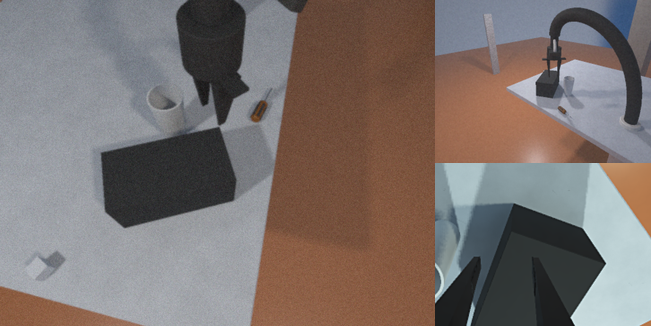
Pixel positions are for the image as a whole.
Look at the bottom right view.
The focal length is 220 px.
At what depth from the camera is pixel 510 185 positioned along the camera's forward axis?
29.1 cm

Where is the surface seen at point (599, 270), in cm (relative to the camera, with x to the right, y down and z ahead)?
(6.0, 2.8, 24.5)

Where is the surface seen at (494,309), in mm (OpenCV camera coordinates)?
(-60, 79, 258)

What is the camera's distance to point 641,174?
3.329 feet

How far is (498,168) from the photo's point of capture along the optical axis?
0.916 ft

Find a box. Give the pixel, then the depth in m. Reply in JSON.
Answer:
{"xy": [514, 277], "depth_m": 0.239}

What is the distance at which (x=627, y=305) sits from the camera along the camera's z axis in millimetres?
407

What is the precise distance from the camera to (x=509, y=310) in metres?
0.260

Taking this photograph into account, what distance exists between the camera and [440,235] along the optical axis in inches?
10.01

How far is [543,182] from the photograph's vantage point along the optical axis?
0.964ft

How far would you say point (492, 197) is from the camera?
29.6 centimetres
